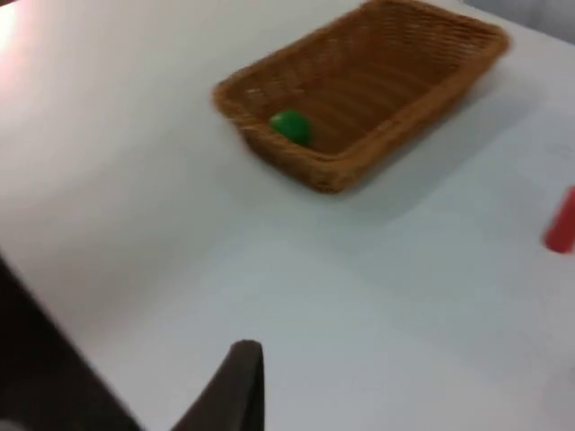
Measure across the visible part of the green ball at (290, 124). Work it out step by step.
Physical span ≈ 4.2 cm
Edge pixels: (275, 114), (310, 137)
Span in the image = √((310 - 275)² + (137 - 114)²) = 42 px
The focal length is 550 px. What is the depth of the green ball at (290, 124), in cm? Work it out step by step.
Depth = focal length · physical span / span in the image = 550 · 4.2 / 42 = 55.0 cm
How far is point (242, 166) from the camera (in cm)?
58.0
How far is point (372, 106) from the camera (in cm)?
61.8
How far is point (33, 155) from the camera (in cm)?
61.1
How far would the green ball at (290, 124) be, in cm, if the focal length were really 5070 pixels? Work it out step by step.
Depth = focal length · physical span / span in the image = 5070 · 4.2 / 42 = 507.0 cm
